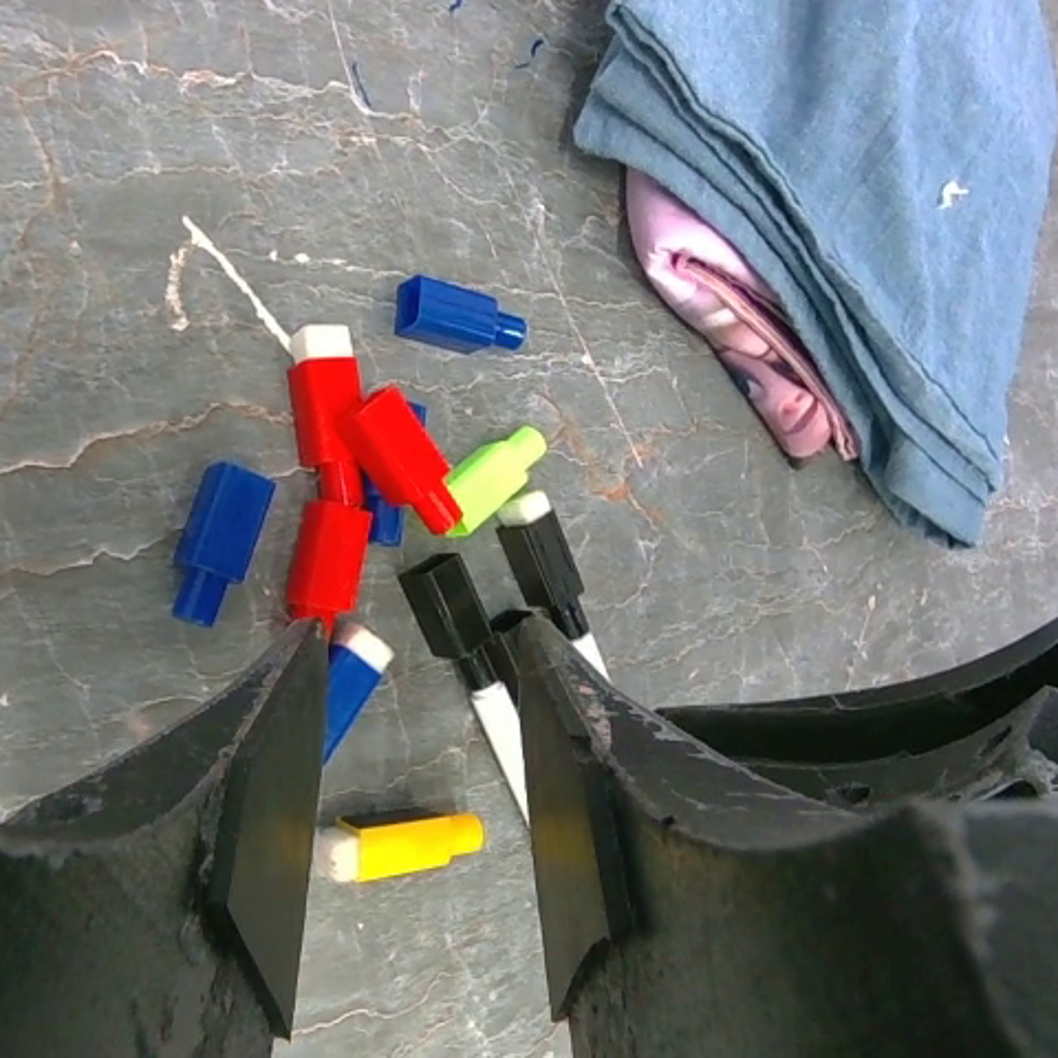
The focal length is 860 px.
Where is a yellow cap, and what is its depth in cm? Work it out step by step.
Location: (404, 843)
Opposite edges: (397, 820), (400, 875)
Size in pixels = sqrt((400 - 397)**2 + (875 - 820)**2) = 55 px
True size ~ 1.2 cm
Distance from the camera = focal length * true size / size in pixels = 860 * 1.2 / 55 = 18.8 cm
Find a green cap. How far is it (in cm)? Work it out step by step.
Location: (492, 477)
Opposite edges: (470, 454), (508, 502)
Size in pixels = sqrt((508 - 470)**2 + (502 - 454)**2) = 61 px
True size ~ 1.5 cm
Distance from the camera = focal length * true size / size in pixels = 860 * 1.5 / 61 = 21.1 cm
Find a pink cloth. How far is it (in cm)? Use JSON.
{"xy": [719, 309], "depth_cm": 25.9}
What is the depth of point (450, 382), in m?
0.221
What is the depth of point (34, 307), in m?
0.169
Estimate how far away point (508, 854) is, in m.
0.221
